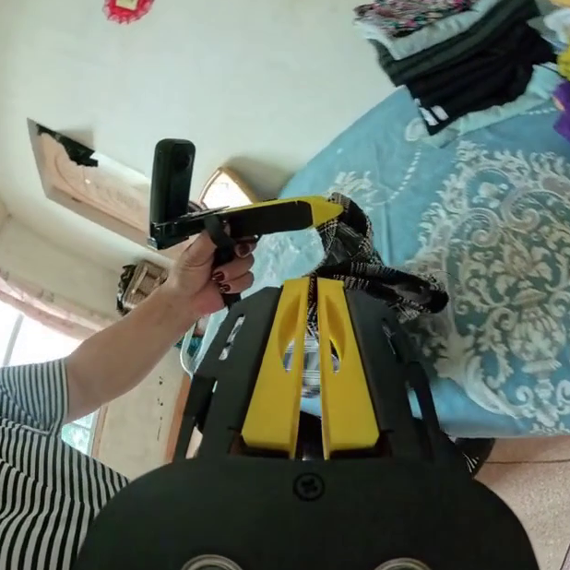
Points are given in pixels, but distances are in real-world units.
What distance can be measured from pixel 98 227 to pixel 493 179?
3308mm

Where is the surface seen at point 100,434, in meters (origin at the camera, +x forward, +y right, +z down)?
(2.778, -2.648, 2.055)

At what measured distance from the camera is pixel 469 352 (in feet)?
1.060

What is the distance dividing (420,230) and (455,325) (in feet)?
0.788

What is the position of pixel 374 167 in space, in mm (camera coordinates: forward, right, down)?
(772, 287, -390)

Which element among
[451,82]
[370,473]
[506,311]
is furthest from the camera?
[451,82]

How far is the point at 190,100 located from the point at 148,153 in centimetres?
57.7

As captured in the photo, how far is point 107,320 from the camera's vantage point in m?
3.129

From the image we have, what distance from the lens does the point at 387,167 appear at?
709 millimetres

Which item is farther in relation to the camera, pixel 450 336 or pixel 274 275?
pixel 274 275

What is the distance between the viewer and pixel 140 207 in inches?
85.82

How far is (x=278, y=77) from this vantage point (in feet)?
3.102

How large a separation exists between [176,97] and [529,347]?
5.468ft

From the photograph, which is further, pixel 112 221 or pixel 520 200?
pixel 112 221

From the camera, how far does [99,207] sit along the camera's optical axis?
2355mm

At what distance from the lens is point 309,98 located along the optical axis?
1003 millimetres

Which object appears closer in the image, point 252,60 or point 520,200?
point 520,200

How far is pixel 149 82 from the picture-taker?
3.422 feet

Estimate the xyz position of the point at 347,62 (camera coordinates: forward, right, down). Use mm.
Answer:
(819, 233, -926)

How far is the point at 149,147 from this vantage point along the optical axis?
1458mm

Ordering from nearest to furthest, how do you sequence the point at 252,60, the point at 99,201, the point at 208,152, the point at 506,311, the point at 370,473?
the point at 370,473, the point at 506,311, the point at 252,60, the point at 208,152, the point at 99,201

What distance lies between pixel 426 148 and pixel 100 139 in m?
2.000

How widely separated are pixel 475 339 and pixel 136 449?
13.855 feet
